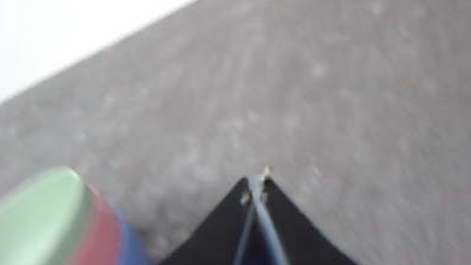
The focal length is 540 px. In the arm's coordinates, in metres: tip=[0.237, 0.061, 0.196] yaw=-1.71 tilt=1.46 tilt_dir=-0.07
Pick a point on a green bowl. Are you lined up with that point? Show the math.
Green bowl: at (19, 247)
Spot straight below the gripper: below the picture
Error right in the picture ~ -0.272 m
Error up in the picture ~ 0.208 m
Picture right, in the arm's axes = (cos(yaw), sin(yaw)) = (cos(-1.71), sin(-1.71)) = (-0.139, -0.990)
Picture up, in the arm's axes = (-sin(yaw), cos(yaw)) = (0.990, -0.139)
Move = error right * picture right + error up * picture up = -0.272 * (-0.139, -0.990) + 0.208 * (0.990, -0.139) = (0.244, 0.240) m
New position = tip + move = (0.237, 0.061) + (0.244, 0.240) = (0.481, 0.301) m
Distance to move = sqrt(0.244**2 + 0.240**2) = 0.342 m
Lined up (within 0.02 m)? 0.342 >= 0.02, so no
